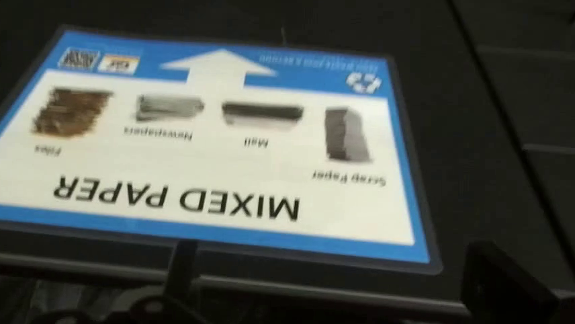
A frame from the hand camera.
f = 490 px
> Depth check: is the spot at (129, 145) in front of the spot at (515, 126) from the camera's point of view?
[A] Yes
[B] No
A
> How far is it from the spot at (407, 72) over to the spot at (521, 169)?
[A] 0.125 m
[B] 0.237 m
A
> So how far is the spot at (48, 189) from the spot at (524, 1)?
[A] 0.869 m
[B] 0.522 m
B
> Tell me which of the spot at (524, 1) and the spot at (407, 72) sits nearer to the lens.
[A] the spot at (524, 1)
[B] the spot at (407, 72)
B
> between the spot at (48, 189) and the spot at (537, 156) which is further from camera
[A] the spot at (537, 156)
[B] the spot at (48, 189)
A
> Any idea how far the spot at (515, 126) is from the spot at (537, 156)?
[A] 0.103 m
[B] 0.020 m
[C] 0.060 m
[D] 0.035 m
D
> How far back from the lens is the spot at (521, 169)?
[A] 0.185 m
[B] 0.646 m
[C] 0.099 m
[D] 0.345 m
D
